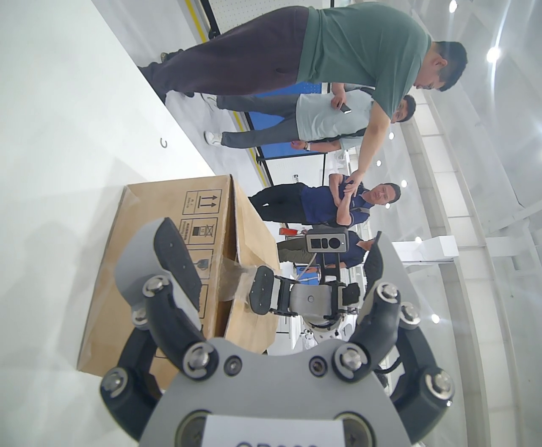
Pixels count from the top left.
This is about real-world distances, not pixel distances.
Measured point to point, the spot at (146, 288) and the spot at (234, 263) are 13.9cm apart.
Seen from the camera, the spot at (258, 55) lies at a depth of 84.0cm.
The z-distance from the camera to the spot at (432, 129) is 405.2cm.
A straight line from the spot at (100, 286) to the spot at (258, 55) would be 101.2cm long.
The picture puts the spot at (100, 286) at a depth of 23.3cm.
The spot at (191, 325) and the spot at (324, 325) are 28.7cm apart.
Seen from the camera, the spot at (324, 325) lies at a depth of 31.0cm.
